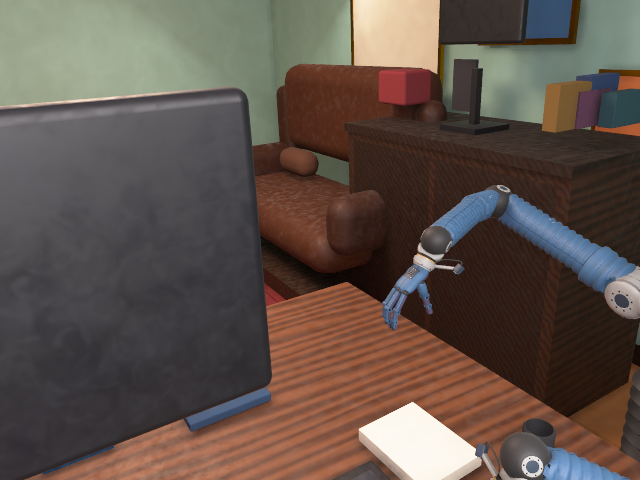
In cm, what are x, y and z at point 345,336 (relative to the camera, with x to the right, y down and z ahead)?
(9.5, 36.0, 200.3)

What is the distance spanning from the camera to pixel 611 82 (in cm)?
242.1

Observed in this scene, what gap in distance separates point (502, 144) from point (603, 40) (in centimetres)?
90.7

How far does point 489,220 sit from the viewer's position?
2534mm

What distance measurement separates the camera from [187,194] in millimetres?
724

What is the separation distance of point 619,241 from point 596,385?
783 millimetres

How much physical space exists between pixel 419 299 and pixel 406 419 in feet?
5.50

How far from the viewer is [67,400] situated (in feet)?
2.36

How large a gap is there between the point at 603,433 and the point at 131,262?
8.465ft

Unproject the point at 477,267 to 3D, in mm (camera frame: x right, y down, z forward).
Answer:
(784, 137, 2669)

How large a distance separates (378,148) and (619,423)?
1.89 m

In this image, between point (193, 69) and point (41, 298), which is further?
point (193, 69)

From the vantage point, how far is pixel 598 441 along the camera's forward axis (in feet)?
4.74

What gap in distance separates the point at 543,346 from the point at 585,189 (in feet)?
2.40

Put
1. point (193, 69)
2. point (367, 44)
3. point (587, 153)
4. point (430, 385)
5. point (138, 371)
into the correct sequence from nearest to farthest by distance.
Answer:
point (138, 371), point (430, 385), point (587, 153), point (367, 44), point (193, 69)

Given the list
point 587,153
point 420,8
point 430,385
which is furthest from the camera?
point 420,8

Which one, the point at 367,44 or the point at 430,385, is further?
the point at 367,44

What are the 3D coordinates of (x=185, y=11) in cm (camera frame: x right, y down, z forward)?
(-134.2, -227.9, 535.1)

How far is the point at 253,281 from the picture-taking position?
818 mm

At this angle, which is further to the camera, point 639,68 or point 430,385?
point 639,68

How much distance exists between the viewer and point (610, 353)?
2.69 m

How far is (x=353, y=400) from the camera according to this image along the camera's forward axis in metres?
1.65

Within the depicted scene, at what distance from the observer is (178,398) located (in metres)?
0.81
